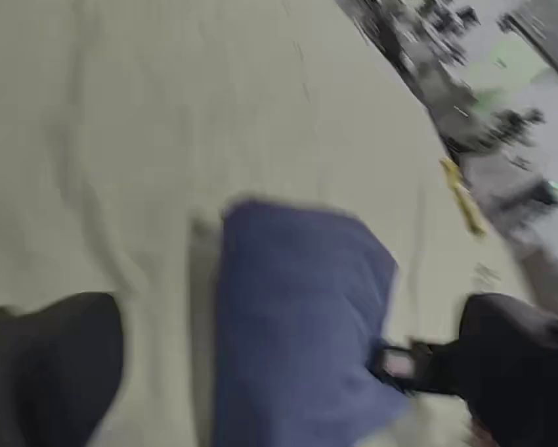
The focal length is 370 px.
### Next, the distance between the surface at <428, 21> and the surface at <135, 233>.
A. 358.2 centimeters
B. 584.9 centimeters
B

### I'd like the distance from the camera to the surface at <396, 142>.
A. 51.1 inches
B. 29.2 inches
B

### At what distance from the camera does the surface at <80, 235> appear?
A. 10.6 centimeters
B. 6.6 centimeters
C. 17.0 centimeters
C

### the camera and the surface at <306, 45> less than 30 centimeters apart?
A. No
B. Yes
A

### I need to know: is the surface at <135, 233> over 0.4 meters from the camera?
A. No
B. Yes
A

